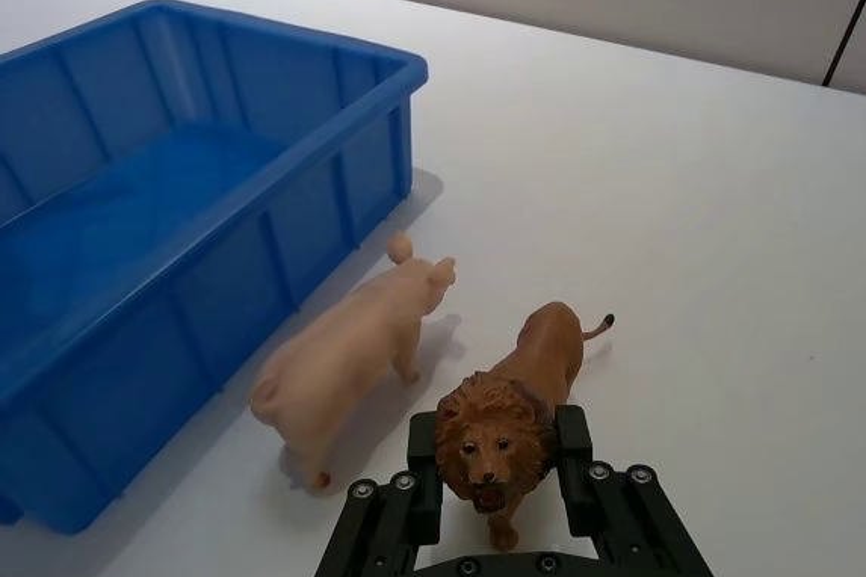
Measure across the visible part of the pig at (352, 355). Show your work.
Physical span ≈ 8.5 cm
Edge pixels: (282, 439), (432, 262)
Span in pixels = √((432 − 282)² + (439 − 262)²) = 232 px
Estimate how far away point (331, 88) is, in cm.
31.7
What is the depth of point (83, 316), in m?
0.16
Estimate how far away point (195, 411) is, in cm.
22.0
